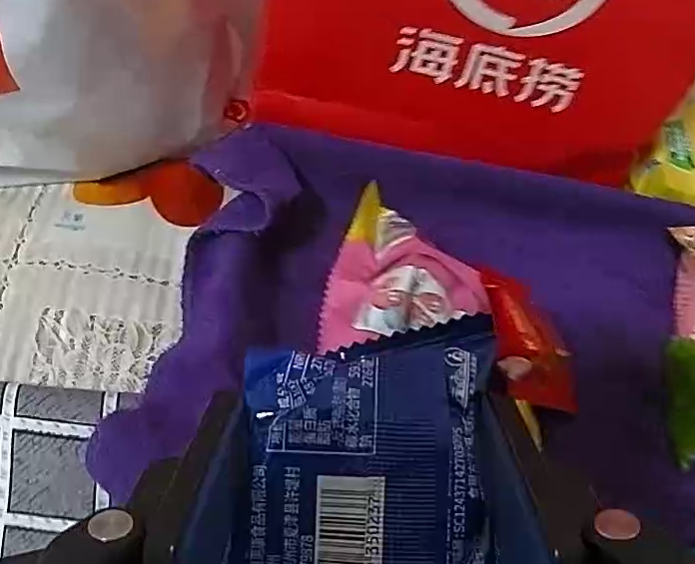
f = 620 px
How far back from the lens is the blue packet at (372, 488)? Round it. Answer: approximately 11 cm
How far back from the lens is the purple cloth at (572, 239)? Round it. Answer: approximately 34 cm
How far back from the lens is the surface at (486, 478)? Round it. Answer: approximately 10 cm
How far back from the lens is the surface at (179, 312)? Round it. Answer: approximately 28 cm
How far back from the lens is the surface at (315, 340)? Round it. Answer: approximately 27 cm
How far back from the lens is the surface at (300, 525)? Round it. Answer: approximately 10 cm
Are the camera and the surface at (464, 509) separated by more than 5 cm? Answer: yes
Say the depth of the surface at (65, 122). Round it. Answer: approximately 26 cm
